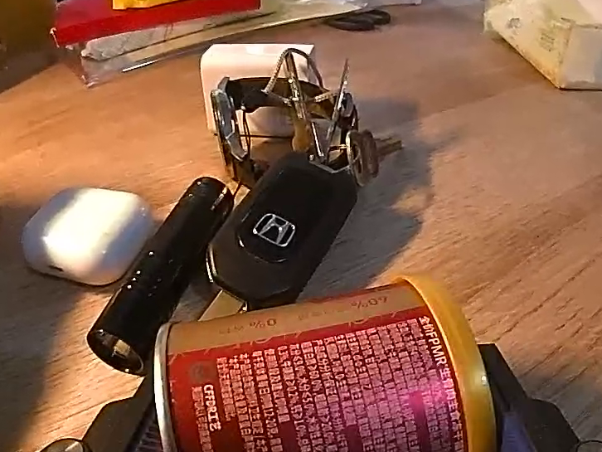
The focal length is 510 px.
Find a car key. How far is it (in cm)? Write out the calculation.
Position in the image: (283, 230)
Edge pixels: (241, 201), (323, 257)
Span in pixels = sqrt((323 - 241)^2 + (257 - 201)^2) = 99 px
True span: about 3.5 cm
Depth = focal length * true span / span in pixels = 510 * 3.5 / 99 = 18.0 cm
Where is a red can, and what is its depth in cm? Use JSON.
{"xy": [319, 417], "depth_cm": 8.7}
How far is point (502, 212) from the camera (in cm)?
21.4
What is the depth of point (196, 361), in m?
0.092
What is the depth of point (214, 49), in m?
0.251
